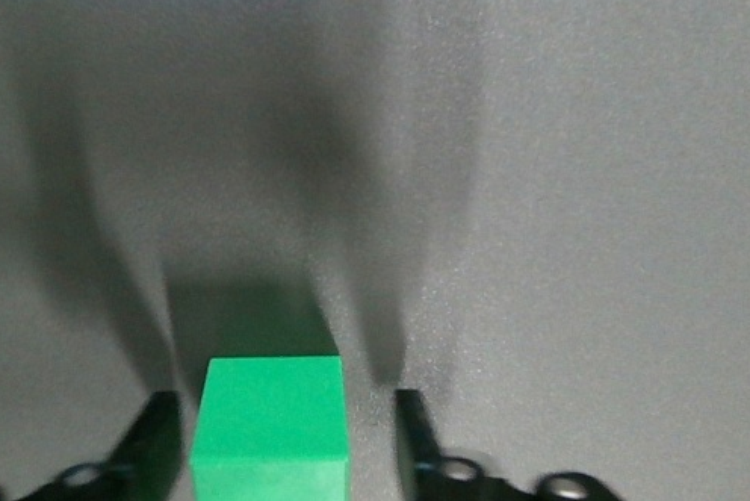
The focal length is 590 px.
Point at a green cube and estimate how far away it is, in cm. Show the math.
Location: (268, 459)
Edges: (191, 461), (348, 458)
Size in pixels = √((348 − 191)² + (461 − 458)²) = 157 px
Real size ≈ 3.4 cm
Depth = focal length × real size / size in pixels = 590 × 3.4 / 157 = 12.8 cm
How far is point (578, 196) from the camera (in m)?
0.137
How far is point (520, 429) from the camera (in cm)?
16.8
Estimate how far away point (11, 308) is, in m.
0.144
